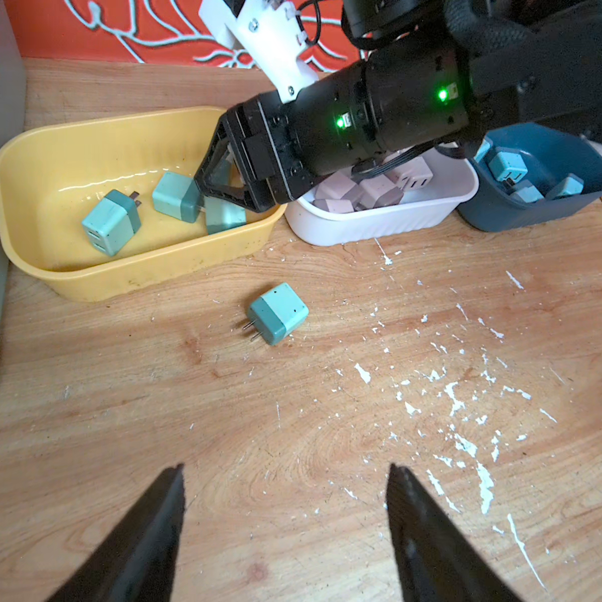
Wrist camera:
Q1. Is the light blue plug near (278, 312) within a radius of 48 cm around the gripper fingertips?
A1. Yes

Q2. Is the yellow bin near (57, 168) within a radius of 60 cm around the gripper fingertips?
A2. Yes

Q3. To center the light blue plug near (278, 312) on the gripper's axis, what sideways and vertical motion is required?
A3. 0.3 cm to the left; 7.0 cm down

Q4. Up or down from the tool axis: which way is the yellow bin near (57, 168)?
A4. Up

